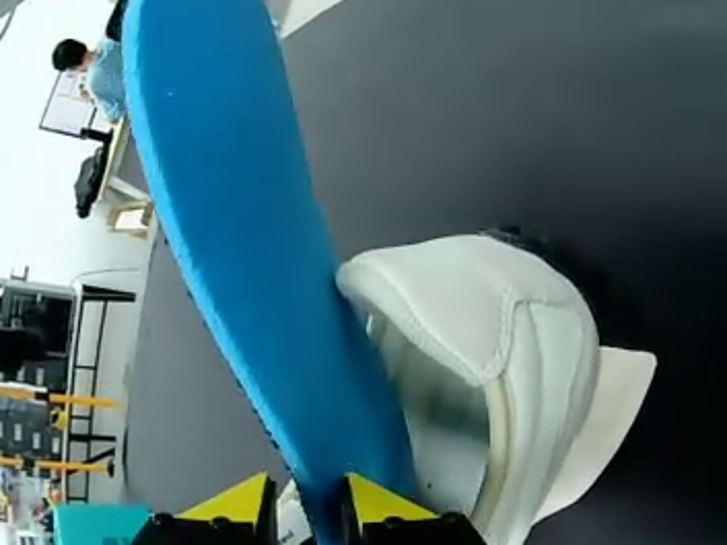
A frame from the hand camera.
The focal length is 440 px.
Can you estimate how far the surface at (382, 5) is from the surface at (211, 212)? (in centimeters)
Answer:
Around 35.1 centimeters, point to point.
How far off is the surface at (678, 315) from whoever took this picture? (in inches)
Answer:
Approximately 5.6 inches.
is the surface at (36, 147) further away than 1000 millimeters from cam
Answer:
Yes
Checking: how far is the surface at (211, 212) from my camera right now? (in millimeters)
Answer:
The depth is 80 millimeters.
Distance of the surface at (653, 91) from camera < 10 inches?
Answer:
Yes
